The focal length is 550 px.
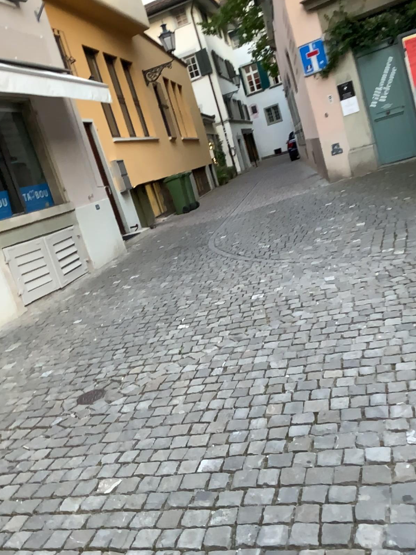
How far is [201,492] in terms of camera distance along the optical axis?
2.28 meters

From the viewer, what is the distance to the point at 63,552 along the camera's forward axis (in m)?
2.13

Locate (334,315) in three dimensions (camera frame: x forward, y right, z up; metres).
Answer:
(3.79, 0.87, -0.26)

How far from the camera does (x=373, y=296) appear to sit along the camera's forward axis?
155 inches

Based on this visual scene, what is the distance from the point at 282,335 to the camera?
3682mm

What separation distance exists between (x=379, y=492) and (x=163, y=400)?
1.51 metres

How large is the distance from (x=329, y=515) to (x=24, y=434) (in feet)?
6.65

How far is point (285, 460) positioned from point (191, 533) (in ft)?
1.66

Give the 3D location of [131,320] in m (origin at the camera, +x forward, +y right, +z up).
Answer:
(4.94, -0.68, -0.38)

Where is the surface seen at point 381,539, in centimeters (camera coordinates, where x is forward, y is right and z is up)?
(177, 56, -84)

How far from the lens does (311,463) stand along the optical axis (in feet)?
7.39

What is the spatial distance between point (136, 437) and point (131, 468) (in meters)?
0.29

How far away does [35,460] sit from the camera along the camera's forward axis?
2932mm

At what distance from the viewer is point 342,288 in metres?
4.28

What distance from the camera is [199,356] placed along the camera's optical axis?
3708 mm

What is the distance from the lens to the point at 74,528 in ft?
7.41

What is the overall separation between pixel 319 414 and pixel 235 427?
41 cm

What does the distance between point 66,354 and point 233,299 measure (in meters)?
1.45
